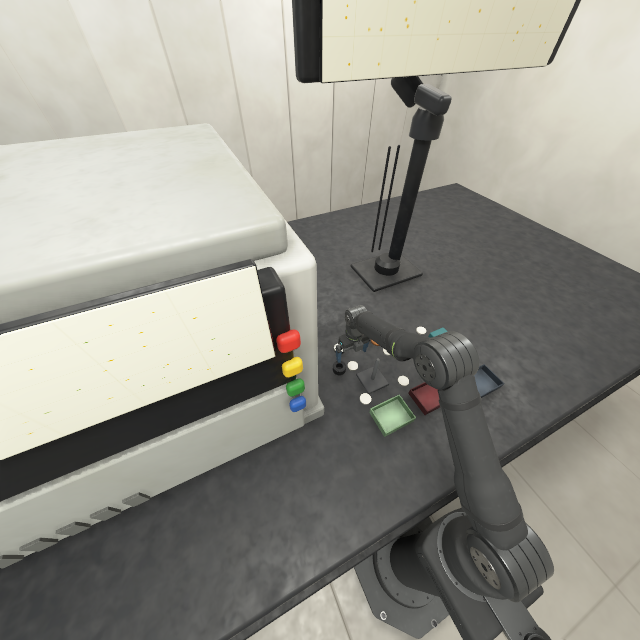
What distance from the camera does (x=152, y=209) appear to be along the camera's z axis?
1.547ft

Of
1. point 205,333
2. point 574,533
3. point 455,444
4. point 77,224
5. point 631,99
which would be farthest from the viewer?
point 631,99

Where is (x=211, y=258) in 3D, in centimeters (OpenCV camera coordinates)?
(-18.0, -10.2, 44.5)

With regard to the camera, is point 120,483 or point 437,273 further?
point 437,273

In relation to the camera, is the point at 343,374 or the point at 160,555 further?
the point at 343,374

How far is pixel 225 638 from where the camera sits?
64.0 cm

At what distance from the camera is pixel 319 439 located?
941 millimetres

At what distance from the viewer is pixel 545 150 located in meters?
2.232

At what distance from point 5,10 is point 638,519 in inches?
176.29

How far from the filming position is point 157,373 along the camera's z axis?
0.394 meters

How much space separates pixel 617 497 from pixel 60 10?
4274 millimetres

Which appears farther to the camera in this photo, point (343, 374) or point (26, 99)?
point (26, 99)

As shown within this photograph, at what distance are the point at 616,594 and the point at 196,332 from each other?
2.155 m

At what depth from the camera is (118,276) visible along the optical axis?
1.313 ft

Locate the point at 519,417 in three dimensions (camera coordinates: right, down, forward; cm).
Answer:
(73.9, 36.1, 99.2)

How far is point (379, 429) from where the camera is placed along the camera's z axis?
0.963 m

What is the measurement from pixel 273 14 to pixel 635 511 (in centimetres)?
391.9

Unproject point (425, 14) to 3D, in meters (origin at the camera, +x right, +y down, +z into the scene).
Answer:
(0.278, -0.806, 0.706)

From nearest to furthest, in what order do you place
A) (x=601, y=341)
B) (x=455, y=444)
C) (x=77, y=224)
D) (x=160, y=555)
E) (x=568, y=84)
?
(x=77, y=224)
(x=455, y=444)
(x=160, y=555)
(x=601, y=341)
(x=568, y=84)

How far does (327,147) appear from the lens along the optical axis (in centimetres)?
280.5

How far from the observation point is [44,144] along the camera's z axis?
28.44 inches

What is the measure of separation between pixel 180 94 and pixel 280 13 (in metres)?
0.958

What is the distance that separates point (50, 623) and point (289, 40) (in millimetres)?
3328
